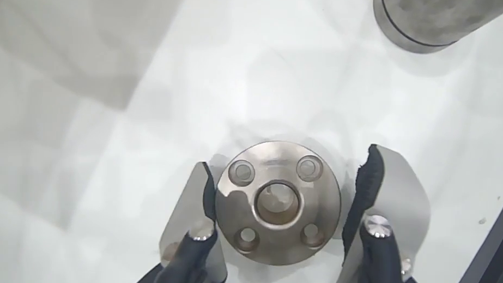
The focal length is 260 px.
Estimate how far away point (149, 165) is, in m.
0.136
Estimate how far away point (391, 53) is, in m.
0.134
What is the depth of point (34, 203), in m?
0.137
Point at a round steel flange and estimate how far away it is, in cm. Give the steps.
Location: (278, 196)
Opposite edges: (278, 141), (278, 264)
Size in pixels = 264 - 141 = 123 px
Physical size ≈ 5.3 cm
Depth = focal length · physical size / size in pixels = 260 · 5.3 / 123 = 11.2 cm
